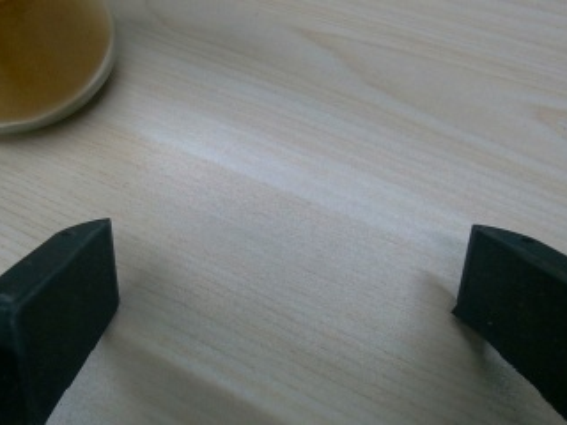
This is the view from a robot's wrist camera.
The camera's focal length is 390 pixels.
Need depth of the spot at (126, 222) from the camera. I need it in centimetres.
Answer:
14.4 cm
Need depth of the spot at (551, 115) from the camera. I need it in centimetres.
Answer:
18.2 cm
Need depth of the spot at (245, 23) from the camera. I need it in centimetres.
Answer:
20.1 cm
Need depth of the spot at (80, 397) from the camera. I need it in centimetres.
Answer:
10.3 cm
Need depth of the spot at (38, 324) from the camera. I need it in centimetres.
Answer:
6.1 cm
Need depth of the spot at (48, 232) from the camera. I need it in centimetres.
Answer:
13.9 cm
